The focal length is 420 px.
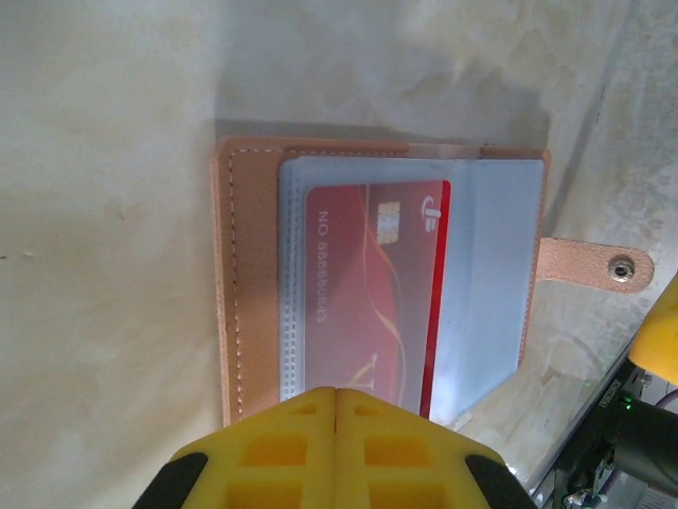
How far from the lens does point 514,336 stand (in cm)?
18.5

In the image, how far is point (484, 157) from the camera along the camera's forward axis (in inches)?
6.06

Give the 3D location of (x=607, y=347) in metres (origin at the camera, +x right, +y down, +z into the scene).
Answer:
(0.226, 0.073, 0.338)

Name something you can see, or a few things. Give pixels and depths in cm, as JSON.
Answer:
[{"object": "red credit card", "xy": [371, 286], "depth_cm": 11.2}]

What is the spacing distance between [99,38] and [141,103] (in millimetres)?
12

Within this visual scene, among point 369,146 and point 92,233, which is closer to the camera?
point 92,233

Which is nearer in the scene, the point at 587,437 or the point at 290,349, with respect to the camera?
the point at 290,349

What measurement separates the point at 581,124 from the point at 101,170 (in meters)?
0.226

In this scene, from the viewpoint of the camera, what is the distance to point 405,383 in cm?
13.2

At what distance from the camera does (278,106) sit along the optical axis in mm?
95

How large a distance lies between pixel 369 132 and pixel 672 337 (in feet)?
0.364

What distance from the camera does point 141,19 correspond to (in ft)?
0.241

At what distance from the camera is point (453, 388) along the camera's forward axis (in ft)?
0.506

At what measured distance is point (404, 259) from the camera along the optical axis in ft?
0.388

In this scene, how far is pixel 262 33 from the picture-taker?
0.089 m

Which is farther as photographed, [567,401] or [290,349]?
[567,401]

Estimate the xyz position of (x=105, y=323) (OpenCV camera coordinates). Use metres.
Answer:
(-0.043, 0.013, 0.079)

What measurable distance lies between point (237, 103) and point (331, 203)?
3.0cm
